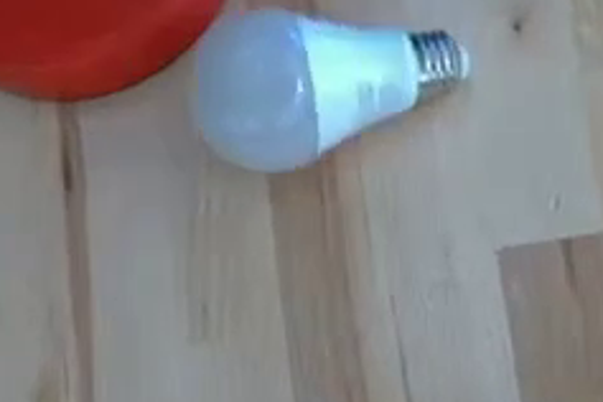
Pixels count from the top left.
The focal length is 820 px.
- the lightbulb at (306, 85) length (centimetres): 9.2
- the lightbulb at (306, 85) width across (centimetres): 4.5
